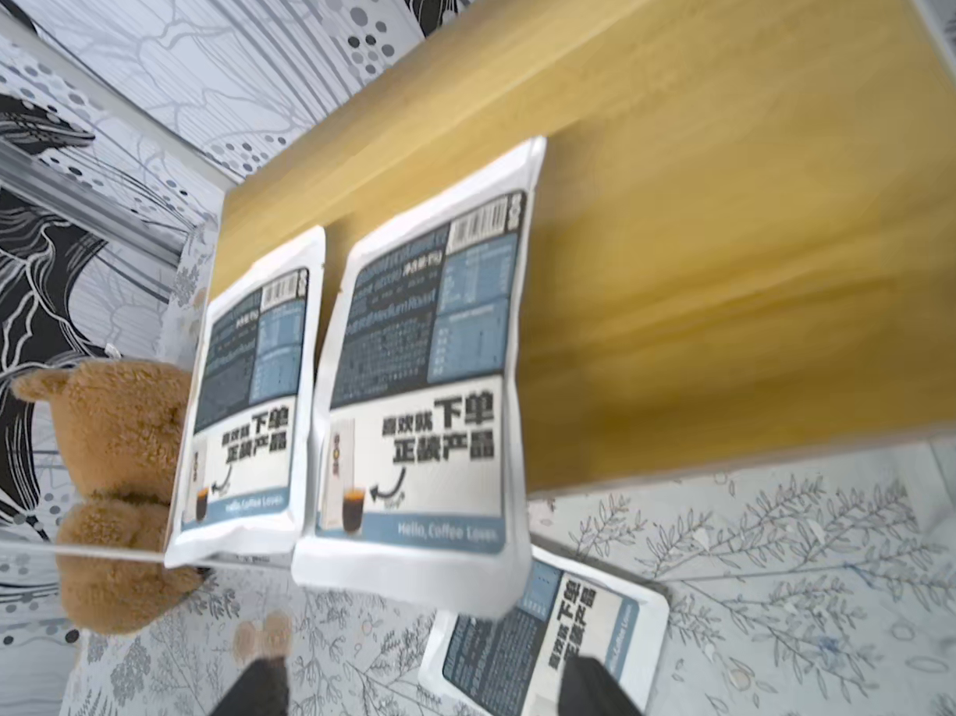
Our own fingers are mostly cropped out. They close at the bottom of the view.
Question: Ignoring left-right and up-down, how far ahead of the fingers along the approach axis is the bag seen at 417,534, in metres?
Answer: 0.048 m.

